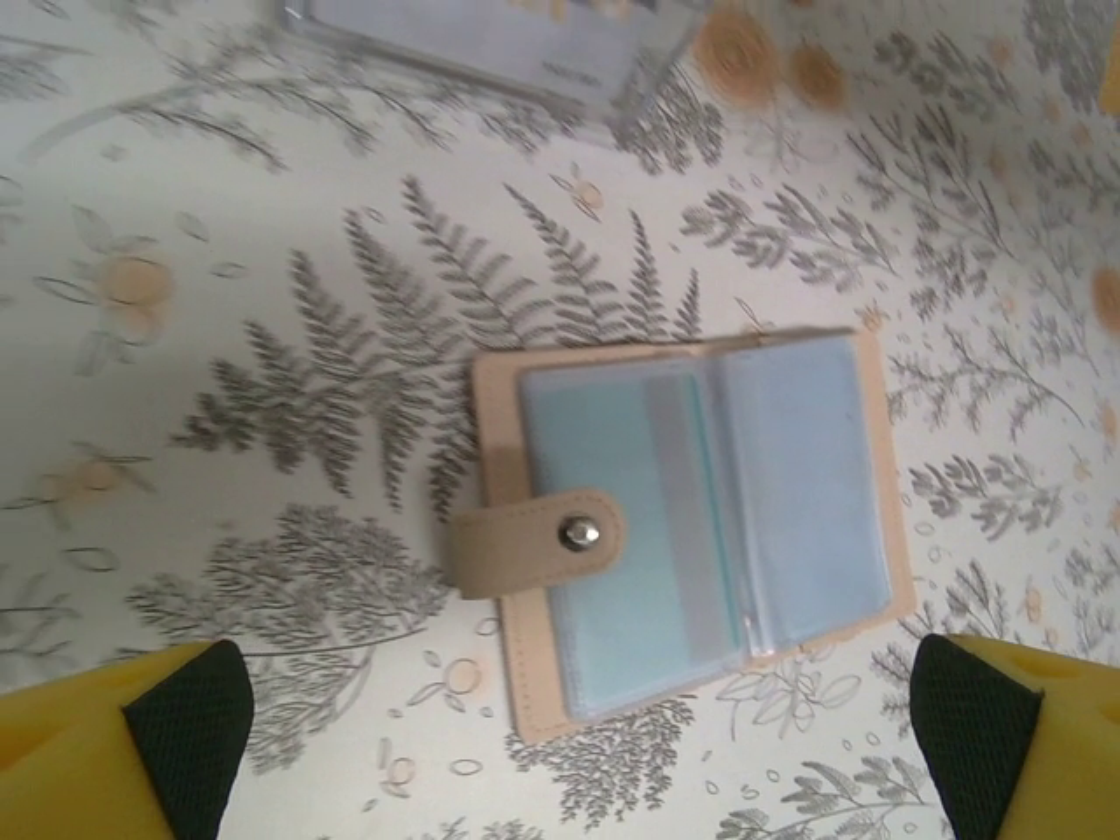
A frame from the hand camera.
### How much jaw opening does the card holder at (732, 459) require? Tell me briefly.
10.0 centimetres, roughly.

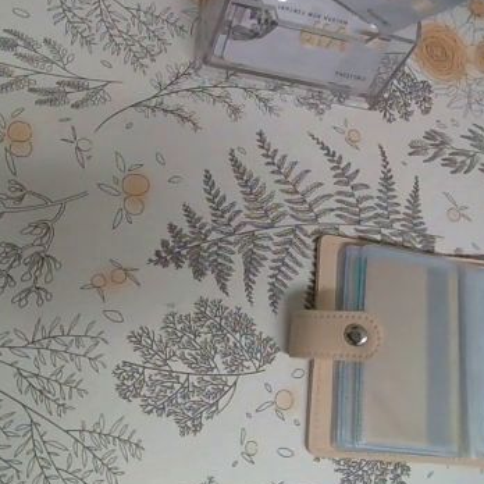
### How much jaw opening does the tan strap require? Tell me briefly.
2.0 centimetres, roughly.

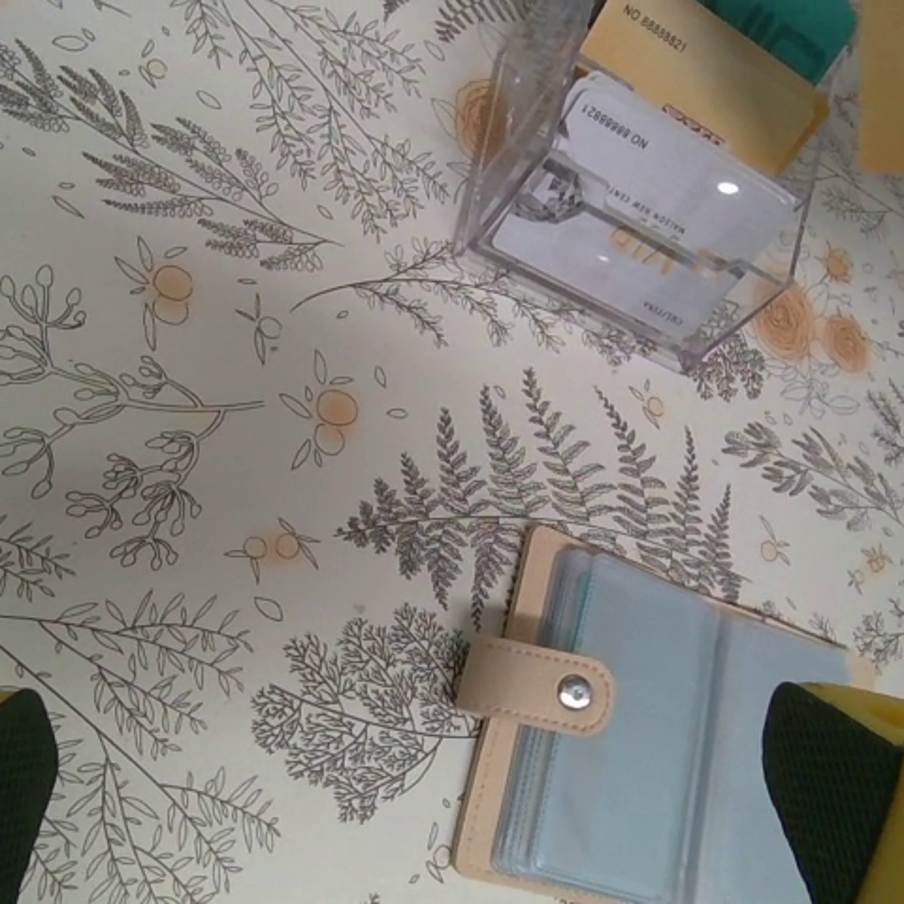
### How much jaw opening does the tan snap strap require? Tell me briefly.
2.1 centimetres, roughly.

